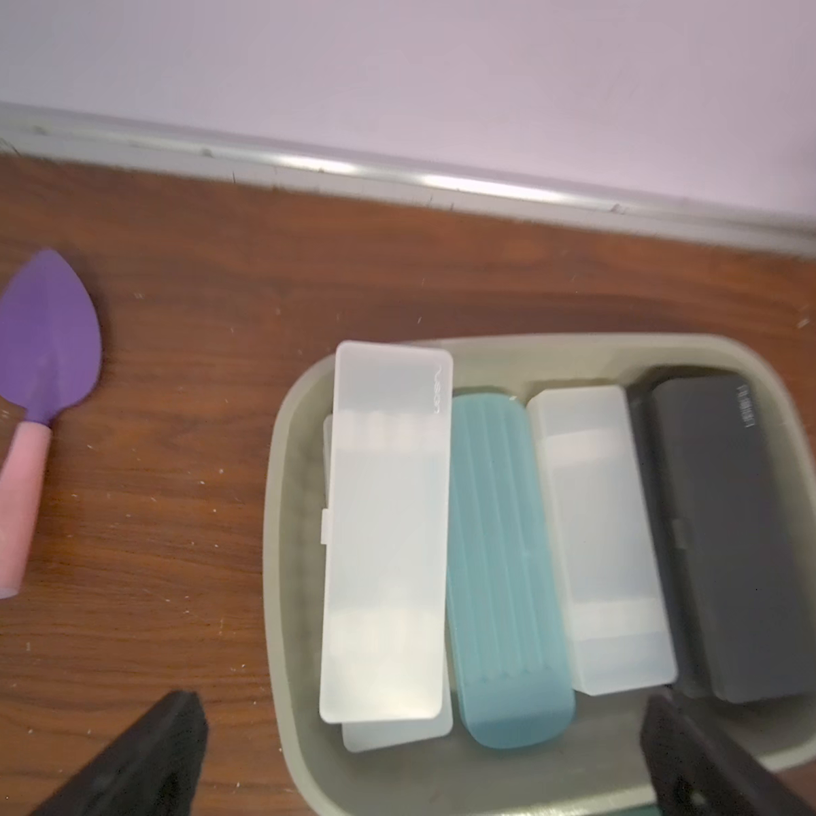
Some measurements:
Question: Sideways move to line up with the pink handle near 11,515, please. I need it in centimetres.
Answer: Left 24.8 centimetres

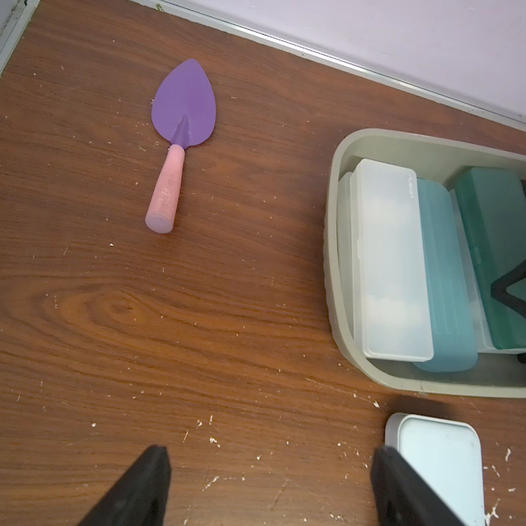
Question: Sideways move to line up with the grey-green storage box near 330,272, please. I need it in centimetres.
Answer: Right 5.6 centimetres

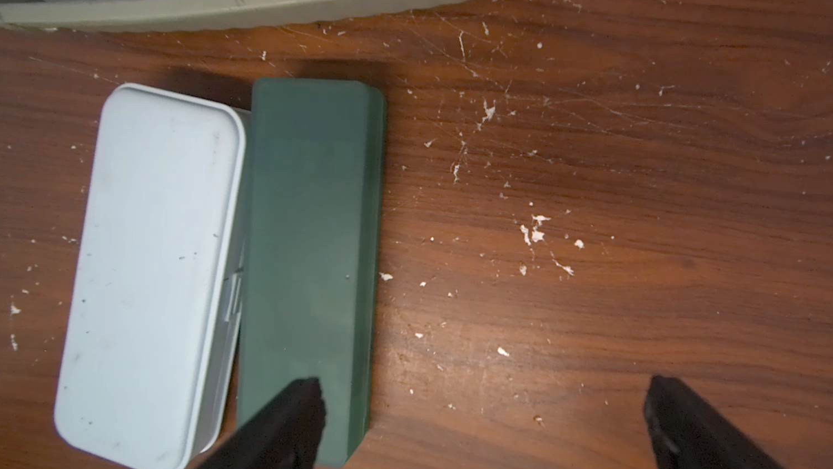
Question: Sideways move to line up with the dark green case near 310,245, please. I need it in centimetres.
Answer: Left 8.6 centimetres

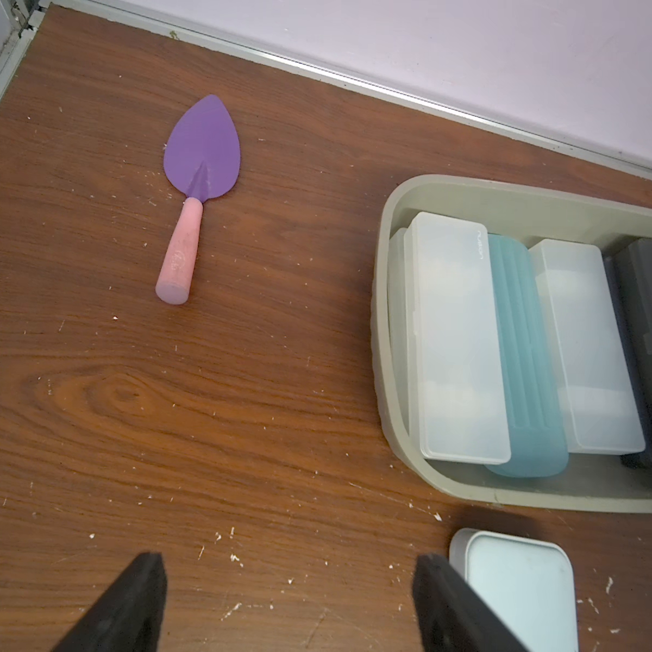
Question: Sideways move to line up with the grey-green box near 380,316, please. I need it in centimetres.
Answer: Right 7.1 centimetres

